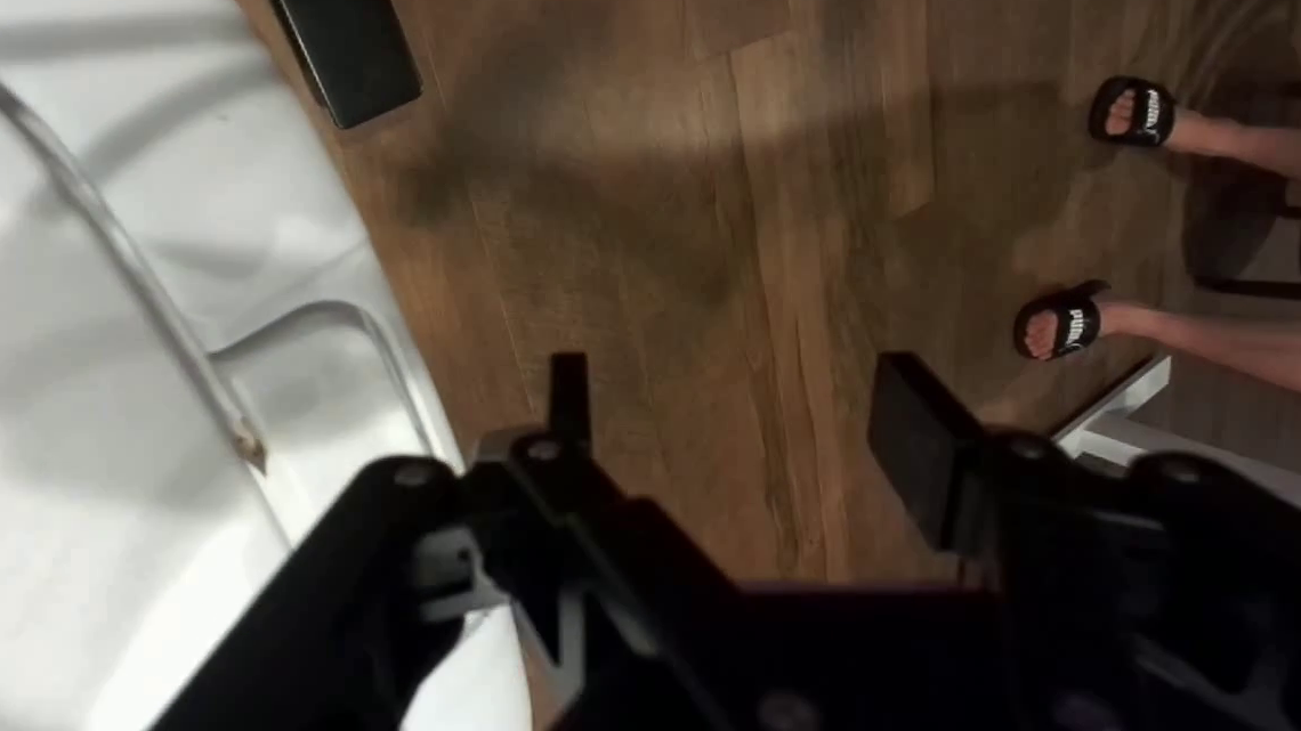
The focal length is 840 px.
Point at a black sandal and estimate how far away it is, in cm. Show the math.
Pixel: (1153, 119)
Edges: (1128, 144), (1136, 78)
Apparent span = √((1136 - 1128)² + (144 - 78)²) = 66 px
Actual span ≈ 10.9 cm
Depth = focal length × actual span / apparent span = 840 × 10.9 / 66 = 138.7 cm
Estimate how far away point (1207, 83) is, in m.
1.610
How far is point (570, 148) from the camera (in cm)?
87.5
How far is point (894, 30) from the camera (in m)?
1.095
